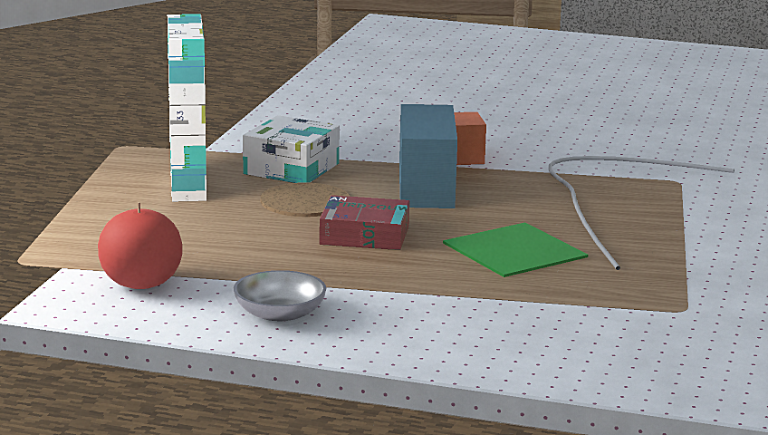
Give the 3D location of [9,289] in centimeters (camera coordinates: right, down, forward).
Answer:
(-74.2, 14.3, 360.9)

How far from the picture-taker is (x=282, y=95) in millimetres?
2316

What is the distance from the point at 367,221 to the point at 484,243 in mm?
121

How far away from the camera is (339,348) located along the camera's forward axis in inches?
63.09

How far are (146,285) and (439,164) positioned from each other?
379 mm

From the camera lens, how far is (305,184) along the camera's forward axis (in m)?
1.99

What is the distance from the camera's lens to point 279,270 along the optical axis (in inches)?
67.07

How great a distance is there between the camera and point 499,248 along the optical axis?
1.82 m

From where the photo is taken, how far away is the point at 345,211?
184.1 centimetres

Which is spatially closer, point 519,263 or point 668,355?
point 668,355

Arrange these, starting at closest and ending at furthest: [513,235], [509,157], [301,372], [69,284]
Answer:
[301,372] → [69,284] → [513,235] → [509,157]

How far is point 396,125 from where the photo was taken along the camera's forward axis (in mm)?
2209

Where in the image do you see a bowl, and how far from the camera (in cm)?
(280, 294), 169.7 cm

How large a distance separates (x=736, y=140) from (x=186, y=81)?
0.69 m

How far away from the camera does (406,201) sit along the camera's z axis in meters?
1.87

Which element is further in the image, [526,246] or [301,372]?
[526,246]

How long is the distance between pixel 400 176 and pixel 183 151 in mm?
233

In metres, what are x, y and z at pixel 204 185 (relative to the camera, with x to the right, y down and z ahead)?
(-0.191, -0.034, 1.938)
